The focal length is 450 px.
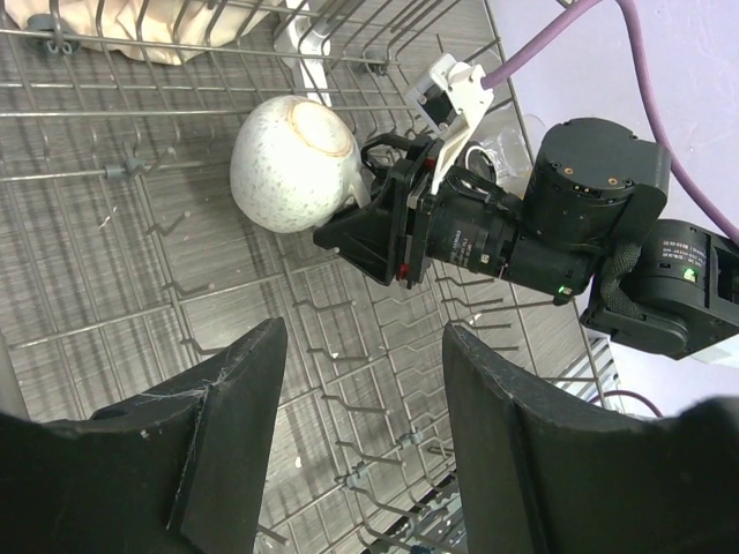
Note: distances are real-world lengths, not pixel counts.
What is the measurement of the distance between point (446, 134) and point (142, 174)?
0.229m

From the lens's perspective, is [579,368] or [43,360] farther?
[579,368]

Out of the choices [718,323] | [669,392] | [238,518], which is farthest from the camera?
[669,392]

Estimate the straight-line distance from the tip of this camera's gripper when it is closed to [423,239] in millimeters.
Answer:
167

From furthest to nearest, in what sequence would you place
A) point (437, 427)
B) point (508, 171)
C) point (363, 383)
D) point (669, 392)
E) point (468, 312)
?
1. point (669, 392)
2. point (508, 171)
3. point (468, 312)
4. point (437, 427)
5. point (363, 383)

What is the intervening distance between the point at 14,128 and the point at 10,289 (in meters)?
0.118

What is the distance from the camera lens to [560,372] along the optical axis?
0.728m

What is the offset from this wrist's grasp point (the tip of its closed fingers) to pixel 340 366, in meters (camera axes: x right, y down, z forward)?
(-0.029, 0.074, 0.318)

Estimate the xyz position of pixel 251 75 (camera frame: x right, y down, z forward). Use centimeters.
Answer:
(-12.0, -20.5, 45.3)

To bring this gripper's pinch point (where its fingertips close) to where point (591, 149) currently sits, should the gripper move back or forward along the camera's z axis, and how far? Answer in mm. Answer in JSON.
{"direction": "forward", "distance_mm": 91}

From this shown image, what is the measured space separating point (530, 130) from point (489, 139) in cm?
6.6

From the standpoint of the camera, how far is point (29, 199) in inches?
12.81

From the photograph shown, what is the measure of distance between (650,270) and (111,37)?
43.0 cm

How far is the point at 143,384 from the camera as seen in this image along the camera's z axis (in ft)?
1.155

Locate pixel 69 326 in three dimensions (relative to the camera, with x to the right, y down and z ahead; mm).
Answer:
(-220, 35, 328)

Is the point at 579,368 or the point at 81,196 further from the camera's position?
the point at 579,368

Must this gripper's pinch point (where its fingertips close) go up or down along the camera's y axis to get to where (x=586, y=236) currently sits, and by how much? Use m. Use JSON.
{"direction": "up", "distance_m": 0.042}

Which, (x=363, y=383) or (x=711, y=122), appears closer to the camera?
(x=363, y=383)

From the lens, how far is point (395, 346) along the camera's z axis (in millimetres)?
505

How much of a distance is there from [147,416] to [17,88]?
383 mm

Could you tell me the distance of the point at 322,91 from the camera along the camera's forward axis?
18.79 inches

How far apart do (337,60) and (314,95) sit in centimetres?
5.1

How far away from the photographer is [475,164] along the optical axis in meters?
0.407

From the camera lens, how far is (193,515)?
7.2 cm

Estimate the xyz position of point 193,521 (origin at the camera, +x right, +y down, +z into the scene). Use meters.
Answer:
(-0.029, 0.039, 0.073)

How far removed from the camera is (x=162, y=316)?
36.9 centimetres

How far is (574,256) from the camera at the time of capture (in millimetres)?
286
